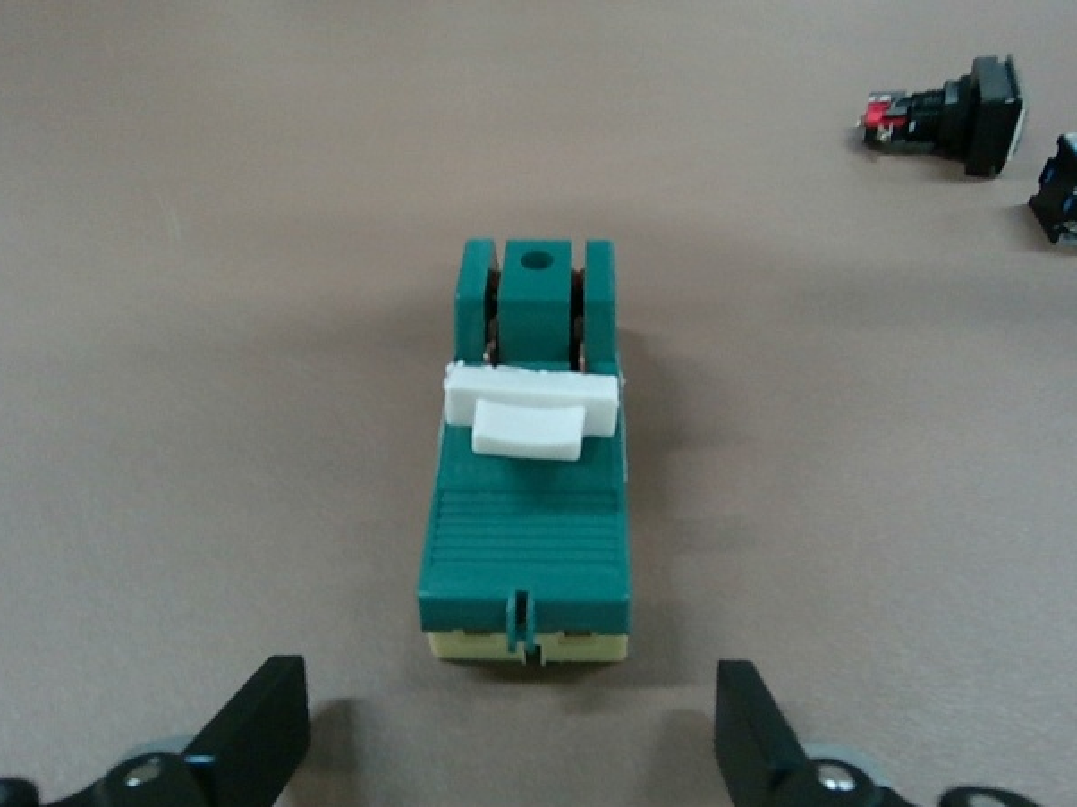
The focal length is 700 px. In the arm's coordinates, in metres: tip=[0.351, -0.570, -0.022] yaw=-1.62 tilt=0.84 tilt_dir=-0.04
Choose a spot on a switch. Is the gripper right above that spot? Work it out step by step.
Switch: pixel (526, 501)
Spot straight below the gripper: (509, 699)
Offset right in the picture ≈ 0.006 m
Offset up in the picture ≈ 0.027 m
Picture right, in the arm's axes = (cos(yaw), sin(yaw)) = (cos(-1.62), sin(-1.62)) = (-0.049, -0.999)
Picture up, in the arm's axes = (-sin(yaw), cos(yaw)) = (0.999, -0.049)
Move = offset right × picture right + offset up × picture up = 0.006 × (-0.049, -0.999) + 0.027 × (0.999, -0.049) = (0.027, -0.007) m
Target = tip + move = (0.351, -0.570) + (0.027, -0.007) = (0.378, -0.577) m
Length of the move = √(0.027² + (-0.007)²) = 0.028 m
Lined up (within 0.02 m)? 0.028 ≥ 0.02, so no
